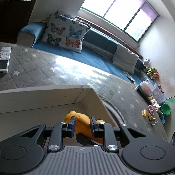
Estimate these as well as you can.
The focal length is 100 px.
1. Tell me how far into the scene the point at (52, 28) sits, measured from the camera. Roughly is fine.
46 inches
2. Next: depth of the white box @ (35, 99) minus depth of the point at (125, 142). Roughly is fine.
5 inches
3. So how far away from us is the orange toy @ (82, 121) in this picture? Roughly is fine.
6 inches
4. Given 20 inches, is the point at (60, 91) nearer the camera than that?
Yes
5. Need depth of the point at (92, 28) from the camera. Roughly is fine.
67 inches
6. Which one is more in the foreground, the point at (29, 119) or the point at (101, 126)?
The point at (101, 126)
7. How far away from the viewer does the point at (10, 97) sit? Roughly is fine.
6 inches
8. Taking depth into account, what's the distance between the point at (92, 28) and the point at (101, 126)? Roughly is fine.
79 inches
